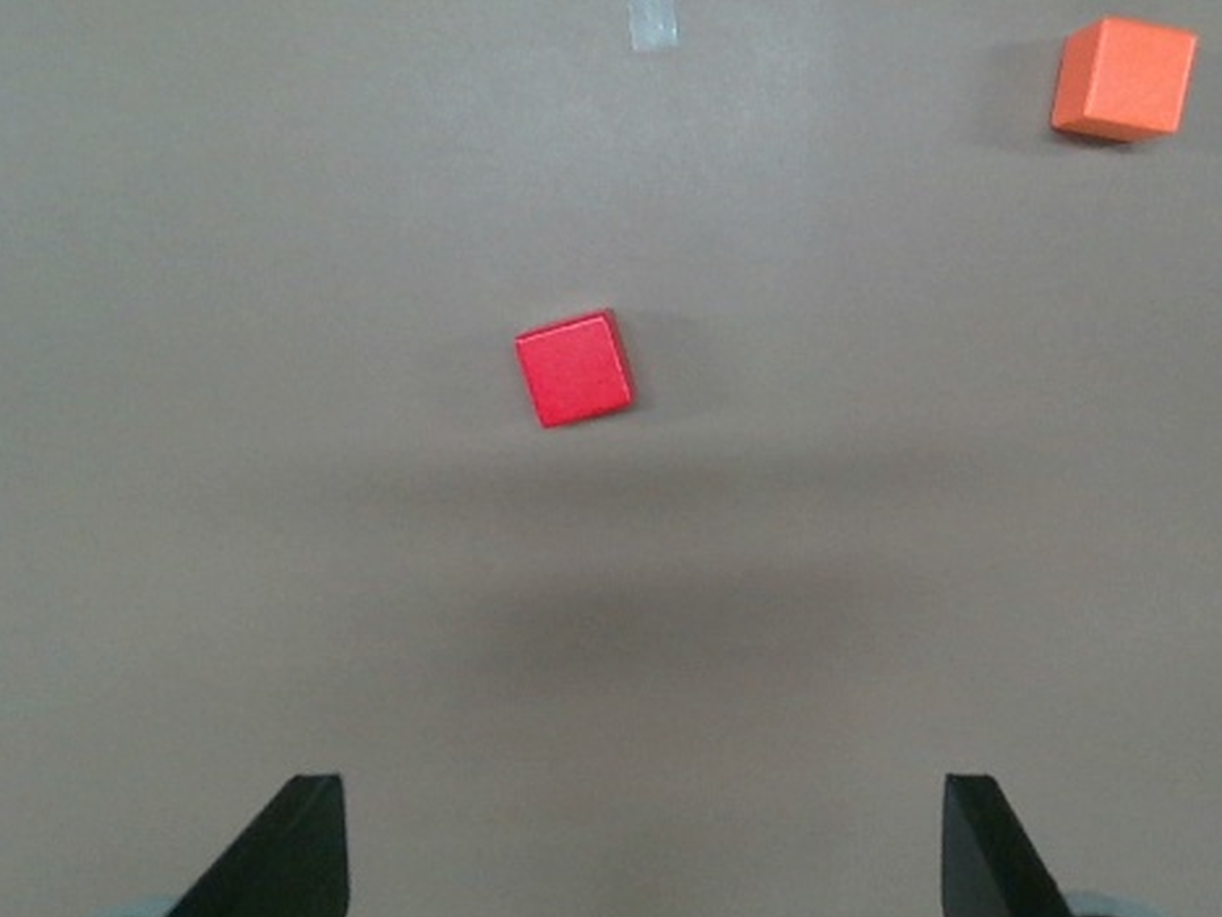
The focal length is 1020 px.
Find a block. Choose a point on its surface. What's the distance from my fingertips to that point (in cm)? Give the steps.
Where the fingertips would meet: pixel (647, 799), depth ≈ 16.4 cm
Block: pixel (1124, 84), depth ≈ 50.1 cm
Forward = object depth − fingertip depth = 50.1 − 16.4 = 33.7 cm
Right of the fingertips ≈ 21.6 cm
Down from the fingertips ≈ -22.7 cm
Distance = √(forward² + right² + down²) = √(33.7² + 21.6² + (-22.7)²) = 46.0 cm
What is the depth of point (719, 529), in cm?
57.8
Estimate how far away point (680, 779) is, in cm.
60.5
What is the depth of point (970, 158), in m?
0.55
